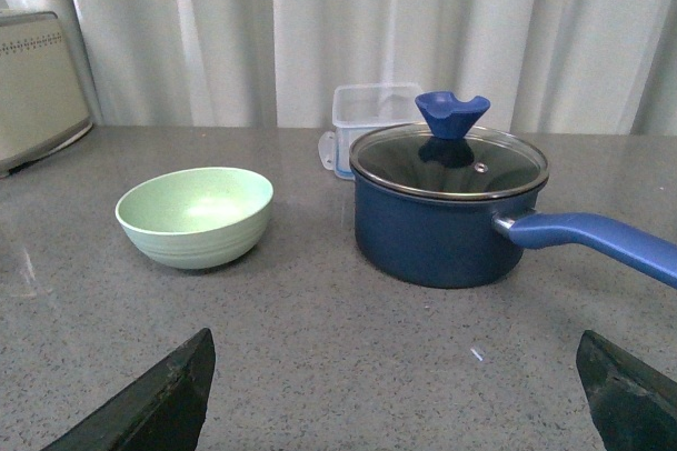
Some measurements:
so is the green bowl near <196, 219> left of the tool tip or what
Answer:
Yes.
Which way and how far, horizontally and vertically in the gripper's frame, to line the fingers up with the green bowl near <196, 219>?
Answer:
Left by 16.2 cm; down by 13.0 cm.
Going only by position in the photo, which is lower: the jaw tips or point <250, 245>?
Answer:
The jaw tips.
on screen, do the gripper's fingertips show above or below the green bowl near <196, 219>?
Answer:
Below.
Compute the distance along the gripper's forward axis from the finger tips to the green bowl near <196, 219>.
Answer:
Approx. 31.5 cm.
